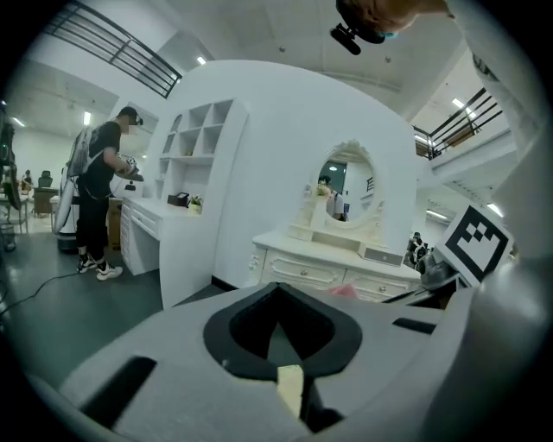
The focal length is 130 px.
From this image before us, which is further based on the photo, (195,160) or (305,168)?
(195,160)

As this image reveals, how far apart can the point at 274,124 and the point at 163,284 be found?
1644mm

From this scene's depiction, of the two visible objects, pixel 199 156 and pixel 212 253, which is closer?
pixel 199 156

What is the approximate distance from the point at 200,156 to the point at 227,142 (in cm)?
28.3

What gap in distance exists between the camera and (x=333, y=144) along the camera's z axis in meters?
0.972

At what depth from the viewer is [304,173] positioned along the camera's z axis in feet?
3.389

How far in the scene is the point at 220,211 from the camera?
1207mm

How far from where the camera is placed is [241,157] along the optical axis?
3.869ft

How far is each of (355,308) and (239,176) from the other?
4.157 ft

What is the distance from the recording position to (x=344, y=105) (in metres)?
0.933

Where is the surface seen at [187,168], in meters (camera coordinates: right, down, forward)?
(-1.088, -0.612, 1.380)

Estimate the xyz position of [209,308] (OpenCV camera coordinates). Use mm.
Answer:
(-39, 53, 63)

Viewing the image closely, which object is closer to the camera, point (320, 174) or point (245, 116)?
point (320, 174)

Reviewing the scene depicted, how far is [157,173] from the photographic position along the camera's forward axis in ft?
4.062

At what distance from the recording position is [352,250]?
80.4cm

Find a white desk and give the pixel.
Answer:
[146,224]

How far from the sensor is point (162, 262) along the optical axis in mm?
697

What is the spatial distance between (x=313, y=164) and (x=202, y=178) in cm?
117.6
